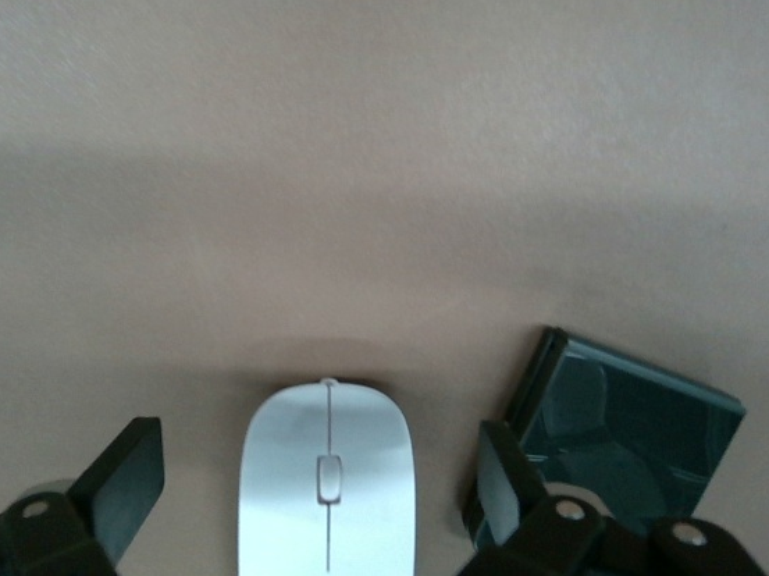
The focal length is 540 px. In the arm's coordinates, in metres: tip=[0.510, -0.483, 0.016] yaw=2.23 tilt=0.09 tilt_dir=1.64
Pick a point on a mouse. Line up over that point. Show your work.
Mouse: pixel (326, 480)
Going straight down, the gripper lands at: (320, 446)
Error right in the picture ≈ 0.001 m
Error up in the picture ≈ -0.010 m
Picture right, in the arm's axes = (cos(yaw), sin(yaw)) = (cos(2.23), sin(2.23)) = (-0.612, 0.790)
Picture up, in the arm's axes = (-sin(yaw), cos(yaw)) = (-0.790, -0.612)
Move = error right × picture right + error up × picture up = 0.001 × (-0.612, 0.790) + (-0.010) × (-0.790, -0.612) = (0.007, 0.007) m
Target = tip + move = (0.510, -0.483) + (0.007, 0.007) = (0.517, -0.476) m
Length of the move = √(0.007² + 0.007²) = 0.010 m
Lined up to begin with (within 0.02 m)? 0.010 < 0.02, so yes
